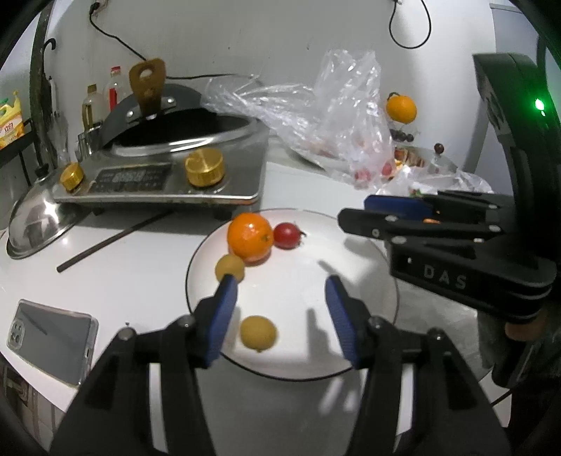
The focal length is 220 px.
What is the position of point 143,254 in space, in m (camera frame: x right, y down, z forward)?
(-0.154, 0.031, 0.209)

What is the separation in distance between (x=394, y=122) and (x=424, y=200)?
21.08 inches

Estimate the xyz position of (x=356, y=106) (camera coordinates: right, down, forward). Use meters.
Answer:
(0.137, -0.214, 0.321)

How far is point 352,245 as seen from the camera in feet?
0.697

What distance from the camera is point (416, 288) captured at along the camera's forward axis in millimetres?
185

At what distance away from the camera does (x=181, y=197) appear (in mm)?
195

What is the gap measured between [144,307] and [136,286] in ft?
0.092

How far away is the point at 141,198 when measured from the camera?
193mm

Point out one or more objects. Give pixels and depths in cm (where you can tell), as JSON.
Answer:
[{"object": "phone", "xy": [53, 344]}, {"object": "steel lid", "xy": [35, 221]}, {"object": "clear bag", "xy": [337, 116]}, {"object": "white plate", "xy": [302, 260], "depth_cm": 21.4}, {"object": "chopstick", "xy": [110, 242], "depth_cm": 21.5}, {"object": "red tomato", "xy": [286, 236], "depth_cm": 21.3}]

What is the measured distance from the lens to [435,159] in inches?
15.74

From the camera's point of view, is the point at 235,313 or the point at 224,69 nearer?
the point at 235,313

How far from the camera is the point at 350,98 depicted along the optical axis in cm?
30.8

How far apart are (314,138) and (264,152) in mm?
174

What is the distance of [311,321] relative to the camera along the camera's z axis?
159 mm

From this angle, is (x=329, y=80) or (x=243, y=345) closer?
(x=243, y=345)

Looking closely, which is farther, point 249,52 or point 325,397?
point 249,52

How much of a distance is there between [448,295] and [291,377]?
0.093m

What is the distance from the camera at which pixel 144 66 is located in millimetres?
107
